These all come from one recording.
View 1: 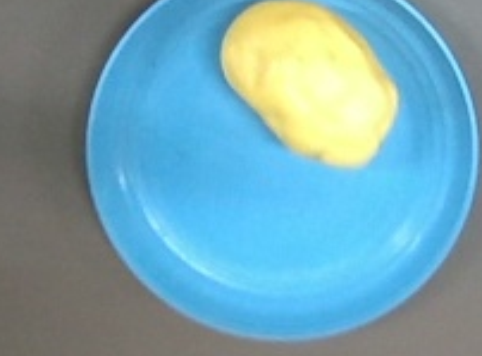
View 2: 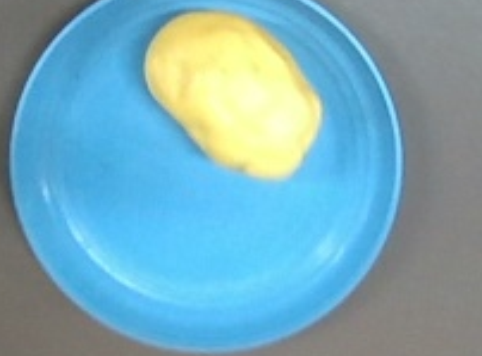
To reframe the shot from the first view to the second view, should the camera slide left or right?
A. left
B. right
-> B.
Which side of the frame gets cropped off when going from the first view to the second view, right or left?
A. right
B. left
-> B.
